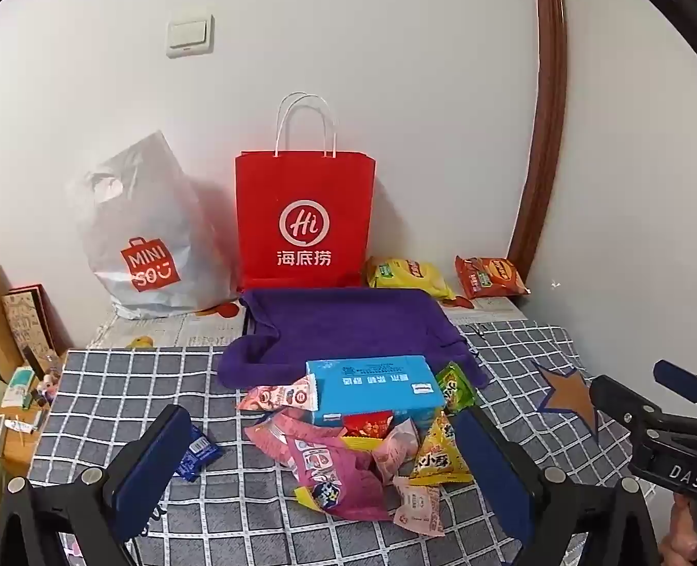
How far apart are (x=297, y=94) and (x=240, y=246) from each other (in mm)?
307

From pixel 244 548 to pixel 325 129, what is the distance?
64.5cm

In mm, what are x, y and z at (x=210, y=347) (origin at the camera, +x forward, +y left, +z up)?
(435, 206, -94)

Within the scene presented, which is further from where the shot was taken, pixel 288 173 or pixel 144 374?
pixel 288 173

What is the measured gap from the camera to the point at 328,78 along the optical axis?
50.6cm

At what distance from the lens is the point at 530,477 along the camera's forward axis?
0.061 metres

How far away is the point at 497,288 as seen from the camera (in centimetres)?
69.4

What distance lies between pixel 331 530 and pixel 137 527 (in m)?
0.250

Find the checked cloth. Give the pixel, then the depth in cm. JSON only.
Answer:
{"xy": [135, 386], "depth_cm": 34.9}

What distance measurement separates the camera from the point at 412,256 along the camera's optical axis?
736mm

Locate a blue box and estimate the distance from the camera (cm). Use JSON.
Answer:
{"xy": [375, 386], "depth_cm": 34.1}

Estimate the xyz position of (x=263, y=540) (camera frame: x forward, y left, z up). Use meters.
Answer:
(0.208, 0.074, -0.232)

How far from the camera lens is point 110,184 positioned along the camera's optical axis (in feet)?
1.128

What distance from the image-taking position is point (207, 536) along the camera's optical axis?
20.0 centimetres

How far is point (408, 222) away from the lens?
2.275 feet

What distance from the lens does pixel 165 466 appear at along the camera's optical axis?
7.2 centimetres

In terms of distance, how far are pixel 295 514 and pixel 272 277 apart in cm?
40.8

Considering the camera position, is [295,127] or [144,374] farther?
[295,127]

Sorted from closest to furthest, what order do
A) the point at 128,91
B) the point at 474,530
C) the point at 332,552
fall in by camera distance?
the point at 332,552
the point at 474,530
the point at 128,91
